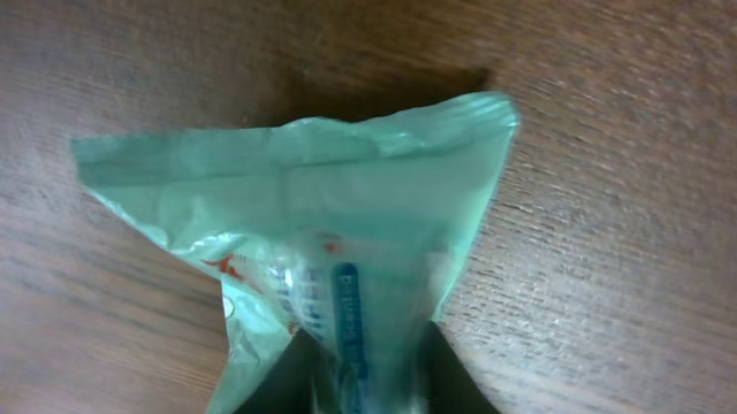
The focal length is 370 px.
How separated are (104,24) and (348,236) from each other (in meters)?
0.074

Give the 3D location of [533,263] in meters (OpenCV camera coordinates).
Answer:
(0.045, 0.015, 0.099)

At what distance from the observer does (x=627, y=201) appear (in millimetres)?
88

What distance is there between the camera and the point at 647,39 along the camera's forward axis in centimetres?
7.3

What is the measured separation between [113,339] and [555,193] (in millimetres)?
155

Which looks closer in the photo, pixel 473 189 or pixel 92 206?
pixel 473 189

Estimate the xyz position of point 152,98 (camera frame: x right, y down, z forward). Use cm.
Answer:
(-5.3, -2.7, 9.2)

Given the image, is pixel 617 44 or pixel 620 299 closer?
pixel 617 44

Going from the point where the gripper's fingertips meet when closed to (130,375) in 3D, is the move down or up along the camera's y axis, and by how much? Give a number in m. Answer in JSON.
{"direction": "down", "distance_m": 0.031}

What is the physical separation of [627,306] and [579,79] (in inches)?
2.54

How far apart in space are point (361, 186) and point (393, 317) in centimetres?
2.8

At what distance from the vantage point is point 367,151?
3.21 inches

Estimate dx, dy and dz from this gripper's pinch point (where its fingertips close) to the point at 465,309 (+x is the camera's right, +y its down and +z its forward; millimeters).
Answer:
(29, -5, 14)

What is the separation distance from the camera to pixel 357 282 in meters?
0.078

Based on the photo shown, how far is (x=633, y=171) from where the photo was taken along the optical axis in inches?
3.33

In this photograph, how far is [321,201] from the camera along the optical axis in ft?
0.269

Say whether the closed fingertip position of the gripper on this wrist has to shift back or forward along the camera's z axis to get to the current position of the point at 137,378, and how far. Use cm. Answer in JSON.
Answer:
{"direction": "forward", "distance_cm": 5.0}

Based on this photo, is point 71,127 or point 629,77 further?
point 71,127

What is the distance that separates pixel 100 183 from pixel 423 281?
8.6 centimetres

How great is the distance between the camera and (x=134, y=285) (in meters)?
0.122

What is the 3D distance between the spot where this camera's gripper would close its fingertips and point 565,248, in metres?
0.057

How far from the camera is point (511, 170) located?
8.8 centimetres

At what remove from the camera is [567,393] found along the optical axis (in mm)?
119

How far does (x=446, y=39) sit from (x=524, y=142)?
29 mm

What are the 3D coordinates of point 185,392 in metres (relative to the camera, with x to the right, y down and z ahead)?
(-0.070, 0.073, 0.145)
